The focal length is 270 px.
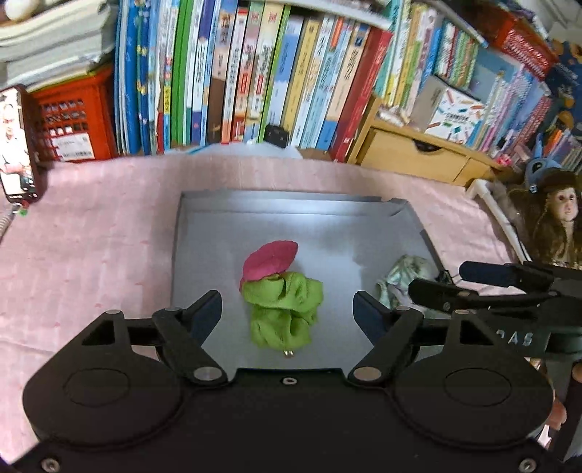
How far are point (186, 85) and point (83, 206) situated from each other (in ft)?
0.667

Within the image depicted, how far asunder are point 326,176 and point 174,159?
0.721ft

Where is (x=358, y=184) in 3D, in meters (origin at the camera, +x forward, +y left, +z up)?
(0.401, -0.105, 0.069)

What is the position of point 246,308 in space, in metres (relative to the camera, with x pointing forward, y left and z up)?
(0.230, 0.037, -0.069)

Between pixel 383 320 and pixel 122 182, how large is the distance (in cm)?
33.0

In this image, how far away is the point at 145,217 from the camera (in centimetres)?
27.4

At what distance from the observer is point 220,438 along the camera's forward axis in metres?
0.039

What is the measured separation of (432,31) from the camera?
0.307 meters

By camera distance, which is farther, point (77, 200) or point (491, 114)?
point (491, 114)

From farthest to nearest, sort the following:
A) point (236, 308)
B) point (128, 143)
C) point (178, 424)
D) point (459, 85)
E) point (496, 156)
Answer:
point (496, 156), point (459, 85), point (128, 143), point (236, 308), point (178, 424)

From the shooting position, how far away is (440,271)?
0.949 ft

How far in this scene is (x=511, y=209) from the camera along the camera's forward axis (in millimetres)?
387

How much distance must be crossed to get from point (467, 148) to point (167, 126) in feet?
1.747

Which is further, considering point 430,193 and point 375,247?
point 430,193

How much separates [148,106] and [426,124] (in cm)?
42.8

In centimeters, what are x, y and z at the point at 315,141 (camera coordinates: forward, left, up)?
(44.0, -4.3, 14.8)

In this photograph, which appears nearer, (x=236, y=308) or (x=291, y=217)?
(x=236, y=308)

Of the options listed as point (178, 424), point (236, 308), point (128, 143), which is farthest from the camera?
point (128, 143)

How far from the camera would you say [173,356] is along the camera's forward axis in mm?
65

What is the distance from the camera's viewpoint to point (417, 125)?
0.413 metres

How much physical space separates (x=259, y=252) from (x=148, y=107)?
0.841 ft

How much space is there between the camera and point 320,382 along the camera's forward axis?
2.27 inches

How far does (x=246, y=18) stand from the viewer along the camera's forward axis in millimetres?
255
